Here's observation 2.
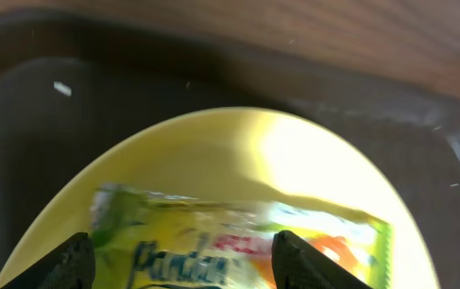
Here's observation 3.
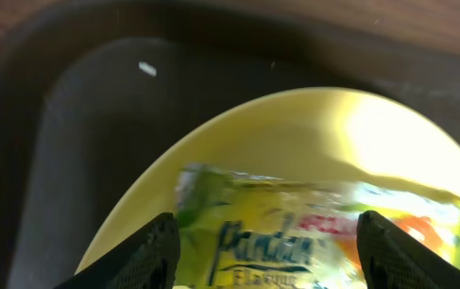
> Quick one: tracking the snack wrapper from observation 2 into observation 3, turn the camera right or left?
right
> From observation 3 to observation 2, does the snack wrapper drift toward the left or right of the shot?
left
